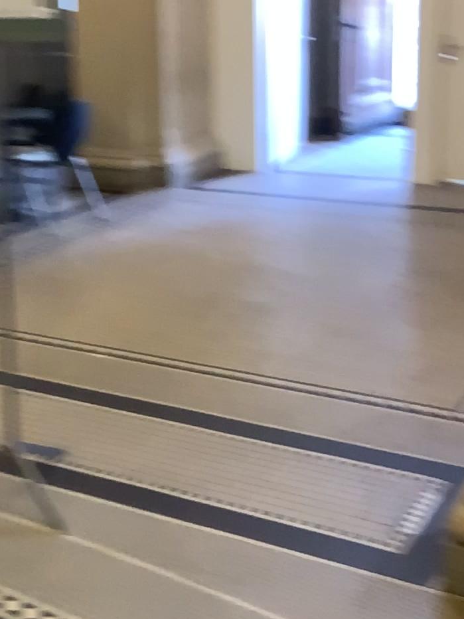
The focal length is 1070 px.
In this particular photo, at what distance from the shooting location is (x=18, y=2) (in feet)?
9.65

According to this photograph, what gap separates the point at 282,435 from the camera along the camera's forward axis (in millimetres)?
3784

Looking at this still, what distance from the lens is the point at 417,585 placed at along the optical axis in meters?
2.91

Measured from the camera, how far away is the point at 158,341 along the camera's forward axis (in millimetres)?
4711

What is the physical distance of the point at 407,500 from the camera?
333cm

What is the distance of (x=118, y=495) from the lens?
132 inches

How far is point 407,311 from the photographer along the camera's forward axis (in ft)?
16.3

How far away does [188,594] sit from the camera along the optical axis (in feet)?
9.32
